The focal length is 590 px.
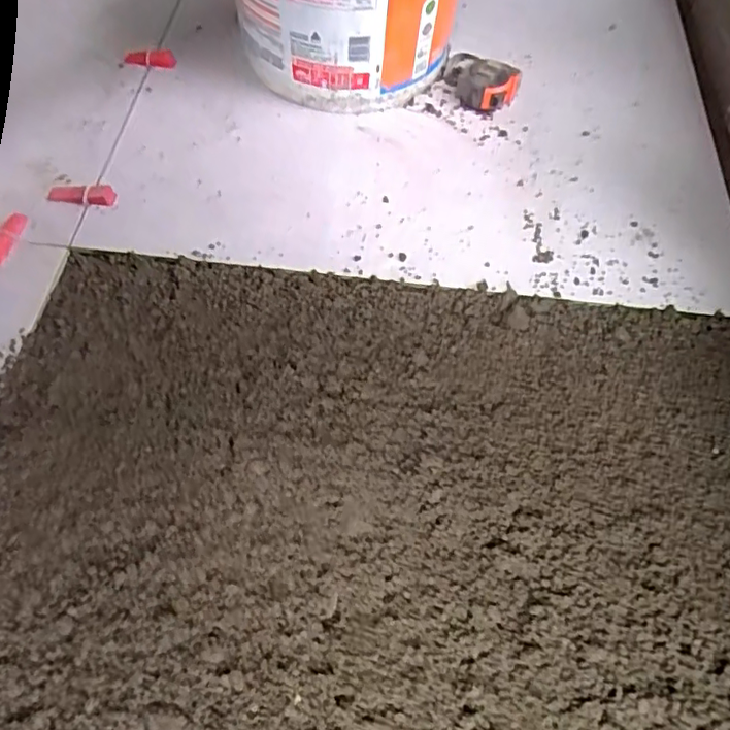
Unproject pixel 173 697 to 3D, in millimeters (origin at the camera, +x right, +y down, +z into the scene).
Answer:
(-142, 247, 438)

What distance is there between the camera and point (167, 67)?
76.6 centimetres

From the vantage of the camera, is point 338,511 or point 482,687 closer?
point 482,687

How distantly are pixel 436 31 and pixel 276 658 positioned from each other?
2.284 ft

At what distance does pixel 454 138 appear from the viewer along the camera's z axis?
741 mm

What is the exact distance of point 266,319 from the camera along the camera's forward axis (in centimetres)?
59.7

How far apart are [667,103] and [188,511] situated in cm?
80.3

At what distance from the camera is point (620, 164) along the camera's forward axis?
29.46 inches

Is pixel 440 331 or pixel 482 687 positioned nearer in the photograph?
pixel 482 687

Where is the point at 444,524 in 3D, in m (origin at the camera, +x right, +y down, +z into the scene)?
(0.069, 0.137, 0.510)

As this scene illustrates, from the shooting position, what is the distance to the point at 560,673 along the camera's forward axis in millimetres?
459

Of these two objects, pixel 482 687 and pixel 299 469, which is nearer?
pixel 482 687

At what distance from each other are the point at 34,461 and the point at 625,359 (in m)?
0.565

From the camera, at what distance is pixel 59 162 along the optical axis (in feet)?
2.244

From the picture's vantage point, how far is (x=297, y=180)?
69.2cm

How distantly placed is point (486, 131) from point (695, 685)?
2.049ft

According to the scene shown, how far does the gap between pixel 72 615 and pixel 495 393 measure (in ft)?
1.337

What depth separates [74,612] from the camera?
0.466 m

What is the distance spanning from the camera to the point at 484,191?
27.72 inches

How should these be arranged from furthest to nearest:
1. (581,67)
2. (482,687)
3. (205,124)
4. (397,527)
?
(581,67), (205,124), (397,527), (482,687)

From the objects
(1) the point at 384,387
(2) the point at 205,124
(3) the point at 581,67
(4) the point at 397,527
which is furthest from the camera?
(3) the point at 581,67

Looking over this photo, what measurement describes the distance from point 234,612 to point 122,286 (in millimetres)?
344

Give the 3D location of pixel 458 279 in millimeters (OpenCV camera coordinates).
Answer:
(100, -91, 635)
